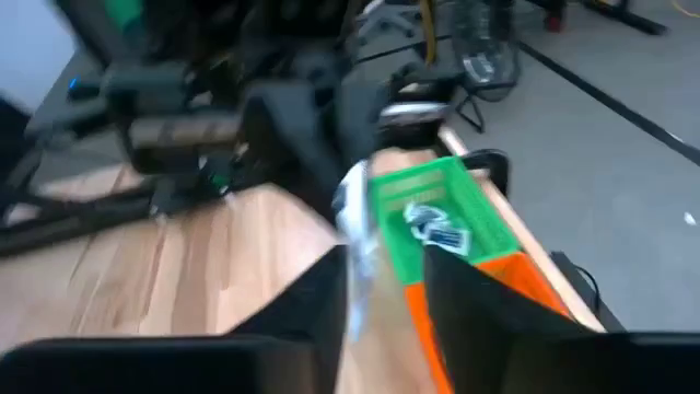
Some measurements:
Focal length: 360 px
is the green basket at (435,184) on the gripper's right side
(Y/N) Y
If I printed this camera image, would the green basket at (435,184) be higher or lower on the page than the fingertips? higher
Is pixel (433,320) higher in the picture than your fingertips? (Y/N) N
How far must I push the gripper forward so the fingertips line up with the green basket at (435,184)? around 32 centimetres
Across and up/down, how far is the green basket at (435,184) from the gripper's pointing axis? right by 9 centimetres, down by 8 centimetres
